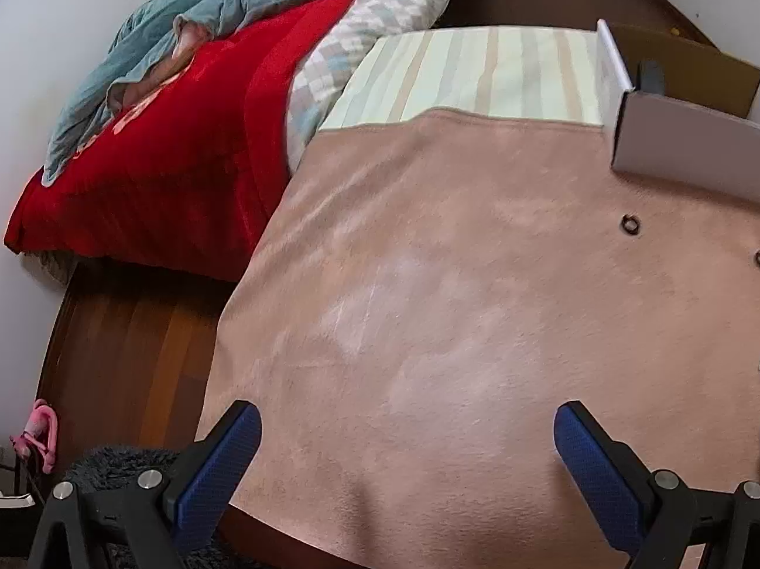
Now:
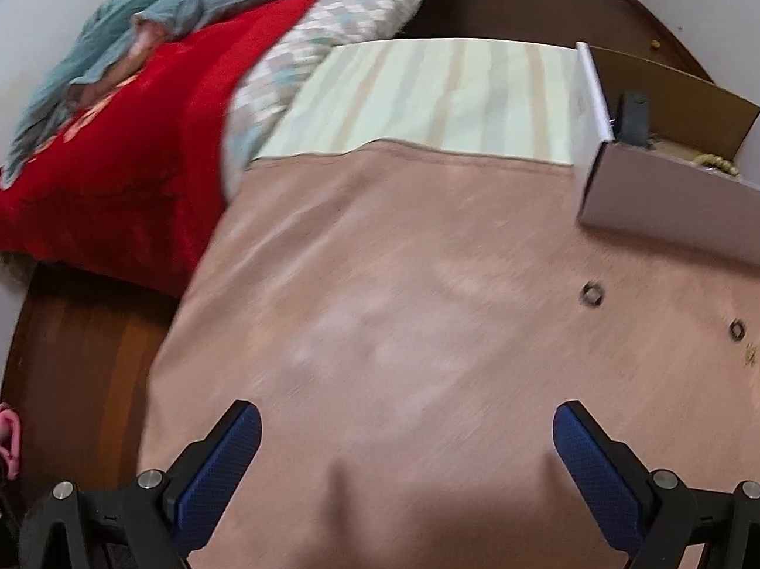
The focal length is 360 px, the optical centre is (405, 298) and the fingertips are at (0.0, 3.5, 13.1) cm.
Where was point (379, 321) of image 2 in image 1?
[446, 252]
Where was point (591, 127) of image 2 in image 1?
[614, 86]
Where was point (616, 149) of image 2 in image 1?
[636, 97]
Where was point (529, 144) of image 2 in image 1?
[564, 110]
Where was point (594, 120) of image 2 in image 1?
[616, 79]
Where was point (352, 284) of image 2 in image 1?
[418, 224]
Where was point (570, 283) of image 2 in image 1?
[610, 217]
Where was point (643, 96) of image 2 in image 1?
[657, 63]
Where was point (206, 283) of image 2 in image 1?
[275, 236]
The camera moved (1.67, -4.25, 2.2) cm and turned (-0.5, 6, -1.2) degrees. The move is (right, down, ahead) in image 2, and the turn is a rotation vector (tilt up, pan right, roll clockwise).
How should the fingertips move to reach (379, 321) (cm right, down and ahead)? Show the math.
Same point in image 1: (446, 252)
Lens distortion: small
With the camera's turn undone = (446, 252) rotated by (0.5, -6, 1.2) degrees = (409, 250)
Shift in y = 250 - 321 = -71 px
Pixels from centre = 250 - 298 = -48 px
Depth = (focal length · move down - pixels from centre · move ahead) / shift = (360 · (-4.25) - (-48) · 2.2) / (-71) = (-1530 - (-105.6)) / (-71) = -1424.4 / (-71) = 20.1 cm
Right of the camera = (x - centre x) · depth / focal length = (379 - 405) · 20.1 / 360 = -1.5 cm
Down from the camera = (y - centre y) · depth / focal length = (321 - 298) · 20.1 / 360 = 1.3 cm
Offset = (right, down, depth) - fingertips = (-1.5, 1.3, 20.1) - (0.0, 3.5, 13.1) = (-1.5, -2.2, 7.0) cm
If I closed now, would that point be between the fingertips? no
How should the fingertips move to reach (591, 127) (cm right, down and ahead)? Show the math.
Same point in image 1: (614, 86)
Lens distortion: too large to triangulate
Depth ≈ 16.4 cm
Right of the camera ≈ 10.3 cm
Down from the camera ≈ -9.5 cm
Offset = (right, down, depth) - fingertips = (10.3, -9.5, 16.4) - (0.0, 3.5, 13.1) = (10.3, -13.0, 3.3) cm
If I closed now, would that point be between the fingertips? no
